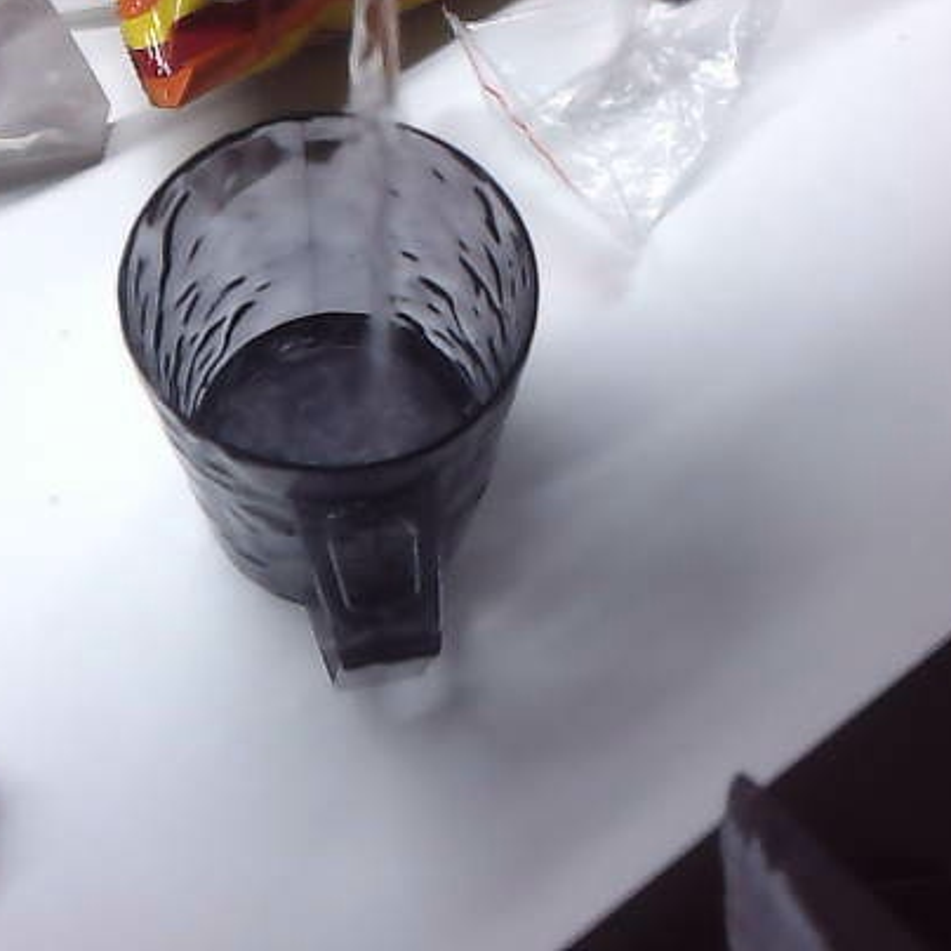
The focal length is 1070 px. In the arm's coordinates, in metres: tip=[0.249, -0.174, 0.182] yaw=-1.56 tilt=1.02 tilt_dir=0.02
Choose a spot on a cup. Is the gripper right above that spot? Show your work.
Cup: pixel (328, 337)
Spot straight below the gripper: (366, 924)
Error right in the image ≈ -0.014 m
Error up in the image ≈ 0.135 m
Image right, in the arm's axes = (cos(yaw), sin(yaw)) = (cos(-1.56), sin(-1.56)) = (0.011, -1.000)
Image up, in the arm's axes = (-sin(yaw), cos(yaw)) = (1.000, 0.011)
Move = error right · image right + error up · image up = -0.014 · (0.011, -1.000) + 0.135 · (1.000, 0.011) = (0.135, 0.015) m
Target = tip + move = (0.249, -0.174) + (0.135, 0.015) = (0.384, -0.159) m
Distance to move = √(0.135² + 0.015²) = 0.136 m
Lined up (within 0.02 m)? 0.136 ≥ 0.02, so no
